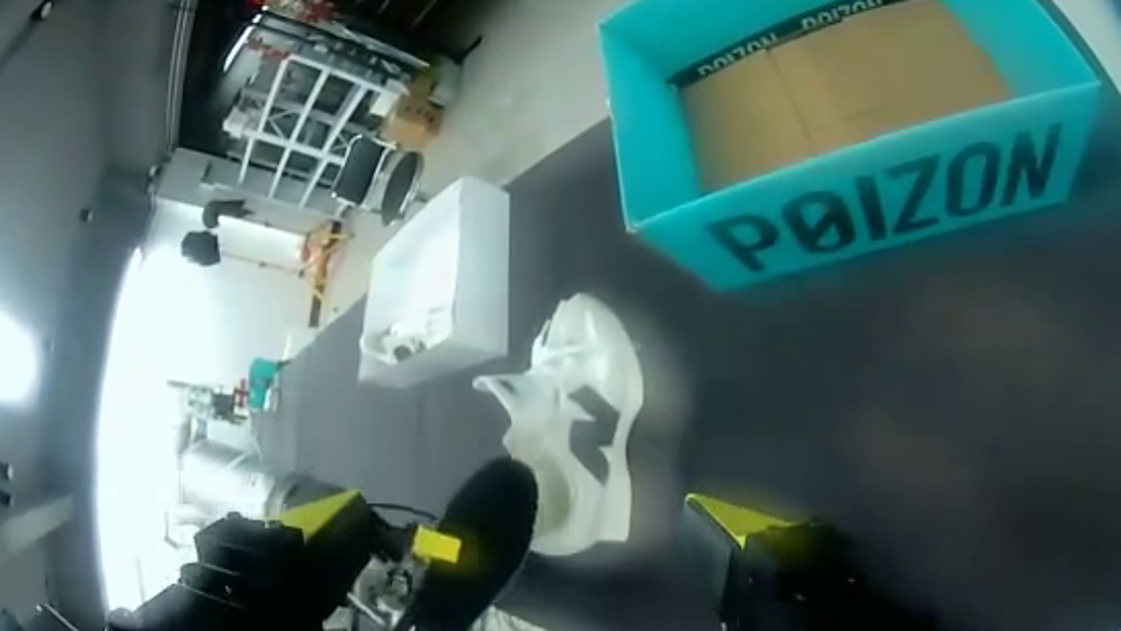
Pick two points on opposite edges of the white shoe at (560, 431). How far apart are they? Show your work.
Real size: about 15.2 cm
Opposite edges: (508, 450), (643, 402)
Size in pixels = sqrt((643 - 508)^2 + (450 - 402)^2) = 143 px
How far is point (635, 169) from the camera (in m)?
0.33
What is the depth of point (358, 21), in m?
2.58
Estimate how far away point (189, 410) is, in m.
1.34
